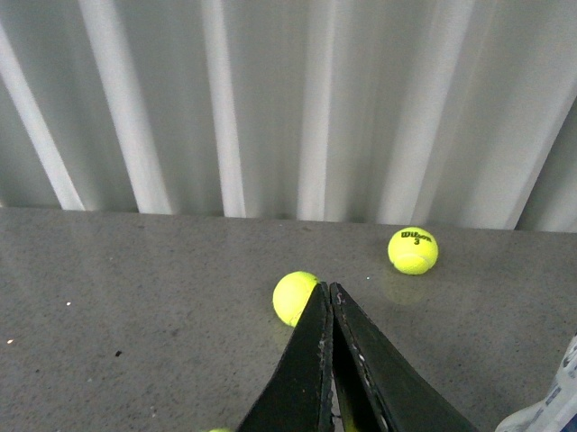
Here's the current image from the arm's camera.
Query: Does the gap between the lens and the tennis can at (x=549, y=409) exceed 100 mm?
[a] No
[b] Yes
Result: [b] Yes
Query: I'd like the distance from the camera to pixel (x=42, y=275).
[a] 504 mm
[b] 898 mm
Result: [a] 504 mm
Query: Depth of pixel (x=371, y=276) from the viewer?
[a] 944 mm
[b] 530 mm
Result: [b] 530 mm
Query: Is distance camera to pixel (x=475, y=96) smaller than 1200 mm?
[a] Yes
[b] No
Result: [a] Yes
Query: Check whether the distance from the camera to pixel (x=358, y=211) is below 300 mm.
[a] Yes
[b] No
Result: [b] No
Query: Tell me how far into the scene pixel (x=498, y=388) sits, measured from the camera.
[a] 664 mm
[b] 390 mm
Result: [b] 390 mm
